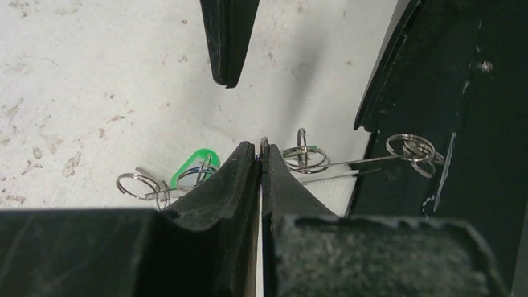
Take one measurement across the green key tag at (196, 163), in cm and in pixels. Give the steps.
True size ~ 3.9 cm
Edge pixels: (173, 175), (216, 154)
Size in pixels = sqrt((216 - 173)**2 + (175 - 154)**2) = 48 px
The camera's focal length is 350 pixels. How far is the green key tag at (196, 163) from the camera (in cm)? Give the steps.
Depth = focal length * true size / size in pixels = 350 * 3.9 / 48 = 28.4 cm
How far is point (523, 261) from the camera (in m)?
0.27
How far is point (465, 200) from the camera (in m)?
0.28
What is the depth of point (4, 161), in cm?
28.9
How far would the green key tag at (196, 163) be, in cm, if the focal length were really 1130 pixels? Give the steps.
Depth = focal length * true size / size in pixels = 1130 * 3.9 / 48 = 91.8 cm
